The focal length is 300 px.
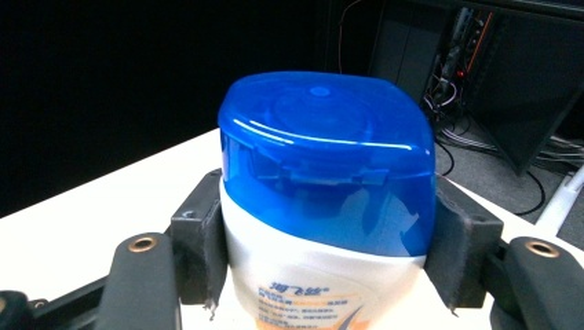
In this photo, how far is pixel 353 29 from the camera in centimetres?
125.7

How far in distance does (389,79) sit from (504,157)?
0.63m

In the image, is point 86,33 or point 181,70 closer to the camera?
point 86,33

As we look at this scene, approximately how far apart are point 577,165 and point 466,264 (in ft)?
6.31

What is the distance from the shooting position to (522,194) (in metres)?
1.32

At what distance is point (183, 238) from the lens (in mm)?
70

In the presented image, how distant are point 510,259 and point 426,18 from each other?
1.23 m

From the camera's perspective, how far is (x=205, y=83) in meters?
0.91

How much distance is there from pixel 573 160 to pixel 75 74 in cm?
203.9

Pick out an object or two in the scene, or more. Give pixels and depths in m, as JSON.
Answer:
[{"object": "blue cap", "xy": [324, 180], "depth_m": 0.060}]

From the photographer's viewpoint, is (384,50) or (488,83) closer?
(384,50)

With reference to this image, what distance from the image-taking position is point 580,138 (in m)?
1.61

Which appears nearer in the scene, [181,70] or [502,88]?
[181,70]

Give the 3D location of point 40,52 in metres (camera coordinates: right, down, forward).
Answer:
(-0.502, -0.224, 0.595)

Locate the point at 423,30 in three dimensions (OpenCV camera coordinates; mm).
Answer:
(487, -495, 1098)

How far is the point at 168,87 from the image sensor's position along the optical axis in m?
0.83

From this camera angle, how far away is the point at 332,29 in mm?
1231

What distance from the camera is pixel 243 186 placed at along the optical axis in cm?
6.7
